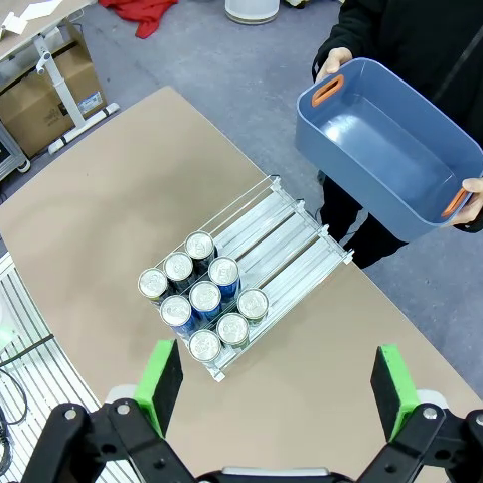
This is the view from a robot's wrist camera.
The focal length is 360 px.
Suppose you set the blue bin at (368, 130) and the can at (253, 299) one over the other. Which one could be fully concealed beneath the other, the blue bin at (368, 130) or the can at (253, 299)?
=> the can
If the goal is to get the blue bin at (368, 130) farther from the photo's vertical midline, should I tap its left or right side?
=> left
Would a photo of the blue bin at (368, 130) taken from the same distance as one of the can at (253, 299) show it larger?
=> yes
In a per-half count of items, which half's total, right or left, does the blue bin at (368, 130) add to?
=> right
